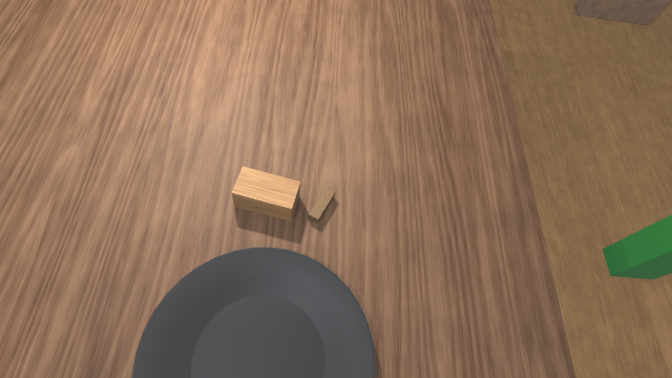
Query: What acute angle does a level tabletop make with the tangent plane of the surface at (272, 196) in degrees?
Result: ~1°
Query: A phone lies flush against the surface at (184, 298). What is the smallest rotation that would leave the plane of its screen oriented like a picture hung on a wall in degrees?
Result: ~66°
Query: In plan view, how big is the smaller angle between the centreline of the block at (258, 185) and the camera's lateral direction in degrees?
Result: ~13°
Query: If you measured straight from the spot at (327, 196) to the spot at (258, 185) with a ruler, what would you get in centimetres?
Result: ~9.7 cm
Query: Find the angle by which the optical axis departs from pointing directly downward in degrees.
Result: ~30°
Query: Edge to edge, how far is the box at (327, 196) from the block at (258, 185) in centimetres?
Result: ~2.1 cm
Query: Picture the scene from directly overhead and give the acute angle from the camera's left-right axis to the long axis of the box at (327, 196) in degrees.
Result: ~62°
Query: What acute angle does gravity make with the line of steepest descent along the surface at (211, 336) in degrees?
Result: ~90°
